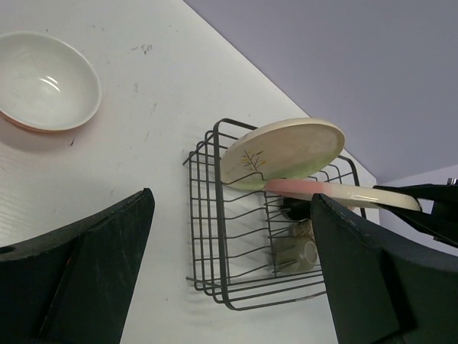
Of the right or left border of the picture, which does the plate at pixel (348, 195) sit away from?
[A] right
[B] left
[B] left
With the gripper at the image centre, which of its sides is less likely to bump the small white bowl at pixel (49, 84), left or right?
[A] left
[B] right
[B] right
